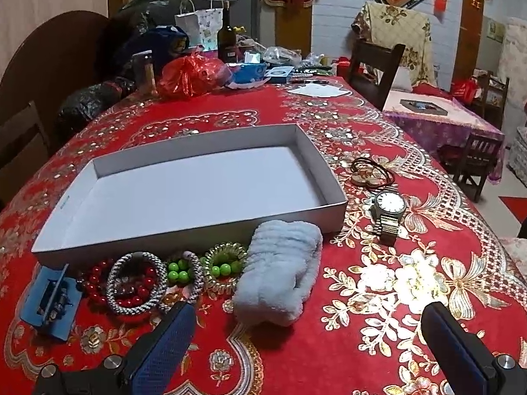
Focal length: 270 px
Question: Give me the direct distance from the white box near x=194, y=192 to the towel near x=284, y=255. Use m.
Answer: 0.174 metres.

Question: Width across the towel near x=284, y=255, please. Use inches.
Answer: 1.9 inches.

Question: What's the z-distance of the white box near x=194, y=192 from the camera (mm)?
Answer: 298 millimetres.

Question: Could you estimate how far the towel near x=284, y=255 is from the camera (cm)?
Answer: 18.3 centimetres.

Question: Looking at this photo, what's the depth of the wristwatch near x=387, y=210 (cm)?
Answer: 26.6 centimetres.

